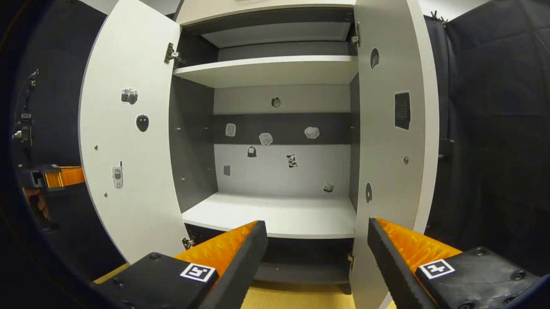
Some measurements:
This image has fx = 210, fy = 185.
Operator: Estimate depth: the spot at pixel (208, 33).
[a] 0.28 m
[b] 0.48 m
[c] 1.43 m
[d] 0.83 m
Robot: [b] 0.48 m
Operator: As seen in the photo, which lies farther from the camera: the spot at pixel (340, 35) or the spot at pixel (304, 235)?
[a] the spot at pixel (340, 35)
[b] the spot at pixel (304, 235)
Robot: [a] the spot at pixel (340, 35)
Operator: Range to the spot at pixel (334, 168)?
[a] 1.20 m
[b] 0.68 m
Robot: [b] 0.68 m
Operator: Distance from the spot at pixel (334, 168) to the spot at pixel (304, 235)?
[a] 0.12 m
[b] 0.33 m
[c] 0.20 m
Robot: [b] 0.33 m
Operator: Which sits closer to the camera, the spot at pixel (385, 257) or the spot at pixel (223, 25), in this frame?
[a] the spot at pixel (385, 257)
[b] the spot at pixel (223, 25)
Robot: [a] the spot at pixel (385, 257)
